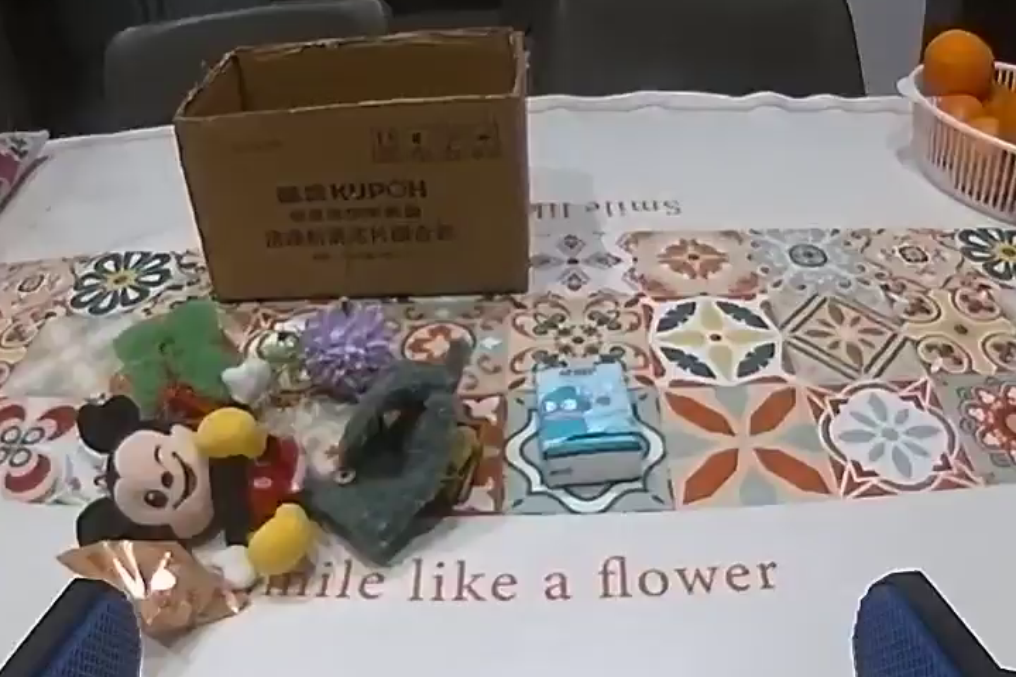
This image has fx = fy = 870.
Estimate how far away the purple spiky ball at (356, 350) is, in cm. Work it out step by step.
True span ≈ 5.6 cm
Endpoints: (301, 350), (392, 350)
Apparent span = 392 - 301 = 91 px
Distance from the camera = focal length × true span / apparent span = 870 × 5.6 / 91 = 53.5 cm
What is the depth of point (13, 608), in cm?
41.0
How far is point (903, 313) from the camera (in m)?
0.57
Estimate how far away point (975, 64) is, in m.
0.72
